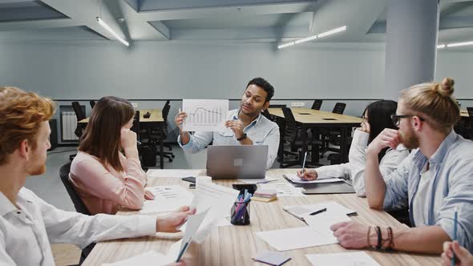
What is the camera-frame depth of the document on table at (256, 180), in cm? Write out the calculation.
Opposite edges: (237, 182), (276, 178)
Real size parallel to the image plane ≈ 25.7 cm
Size in the image = √((276 − 237)² + (182 − 178)²) = 39 px
Focal length ≈ 370 px
Depth = focal length × real size ÷ size in the image = 370 × 25.7 ÷ 39 = 243.8 cm
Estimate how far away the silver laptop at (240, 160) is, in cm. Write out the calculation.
Opposite edges: (206, 163), (267, 161)
Real size parallel to the image plane ≈ 39.0 cm
Size in the image = √((267 − 206)² + (163 − 161)²) = 61 px
Depth = focal length × real size ÷ size in the image = 370 × 39.0 ÷ 61 = 236.6 cm
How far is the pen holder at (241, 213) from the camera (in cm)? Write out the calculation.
Opposite edges: (239, 202), (239, 225)
Real size parallel to the image plane ≈ 10.4 cm
Size in the image = 225 − 202 = 23 px
Depth = focal length × real size ÷ size in the image = 370 × 10.4 ÷ 23 = 167.3 cm
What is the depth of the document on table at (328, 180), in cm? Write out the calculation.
Opposite edges: (282, 176), (344, 181)
Real size parallel to the image plane ≈ 40.4 cm
Size in the image = √((344 − 282)² + (181 − 176)²) = 62 px
Depth = focal length × real size ÷ size in the image = 370 × 40.4 ÷ 62 = 241.1 cm
